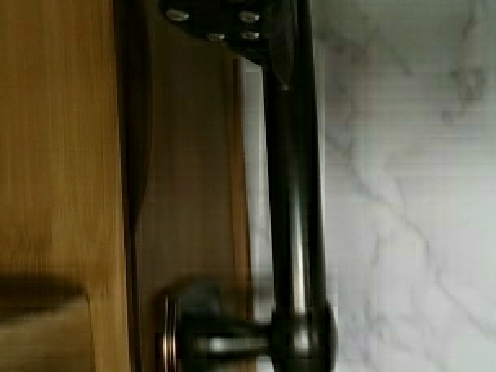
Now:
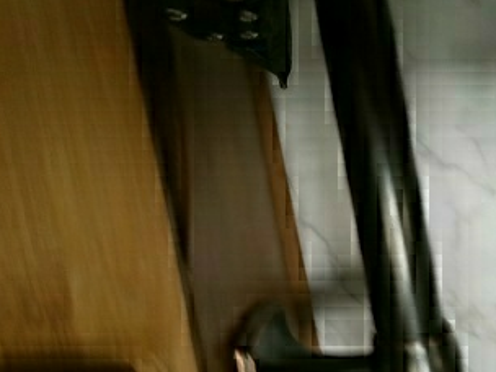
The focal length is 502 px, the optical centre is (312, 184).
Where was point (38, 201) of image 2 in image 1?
[41, 167]
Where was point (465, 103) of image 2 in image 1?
[393, 149]
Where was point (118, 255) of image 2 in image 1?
[86, 210]
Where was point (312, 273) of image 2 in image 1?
[258, 273]
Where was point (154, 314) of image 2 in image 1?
[104, 252]
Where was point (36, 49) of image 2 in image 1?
[56, 68]
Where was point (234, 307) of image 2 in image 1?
[170, 269]
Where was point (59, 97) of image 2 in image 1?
[66, 101]
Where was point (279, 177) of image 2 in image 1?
[239, 188]
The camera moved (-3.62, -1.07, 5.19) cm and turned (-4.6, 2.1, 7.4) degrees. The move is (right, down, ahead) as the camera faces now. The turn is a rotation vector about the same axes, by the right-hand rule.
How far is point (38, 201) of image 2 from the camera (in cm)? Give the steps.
In image 1: (41, 167)
Lens distortion: small
Corrected for the turn = (41, 167) rotated by (4.6, -2.1, -7.4) degrees = (13, 163)
Shift in y = 163 - 201 = -38 px
Pixels from centre = 163 - 184 = -21 px
Depth = (focal length × move down - pixels from centre × move ahead) / shift = (502 × (-1.07) - (-21) × 5.19) / (-38) = (-537.14 - (-108.99)) / (-38) = -428.15 / (-38) = 11.3 cm
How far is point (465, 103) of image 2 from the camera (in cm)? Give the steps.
In image 1: (393, 149)
Lens distortion: small
Corrected for the turn = (393, 149) rotated by (4.6, -2.1, -7.4) degrees = (367, 100)
Shift in x = 367 - 465 = -98 px
Pixels from centre = 367 - 312 = 55 px
Depth = (focal length × move right - pixels from centre × move ahead) / shift = (502 × (-3.62) - 55 × 5.19) / (-98) = (-1817.24 - 285.45) / (-98) = -2102.69 / (-98) = 21.5 cm
